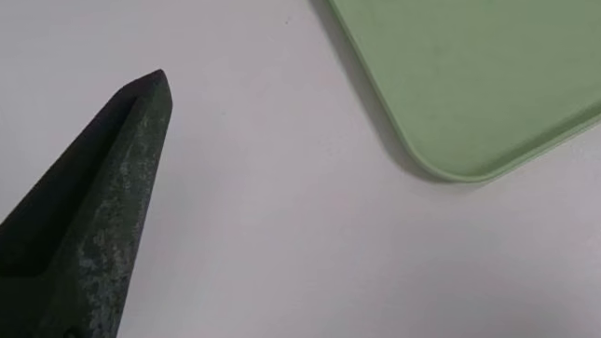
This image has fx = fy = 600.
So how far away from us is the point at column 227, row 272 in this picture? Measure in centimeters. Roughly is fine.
29
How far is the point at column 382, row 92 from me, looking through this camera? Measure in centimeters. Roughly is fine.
30
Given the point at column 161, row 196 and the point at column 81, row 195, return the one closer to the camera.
point at column 81, row 195
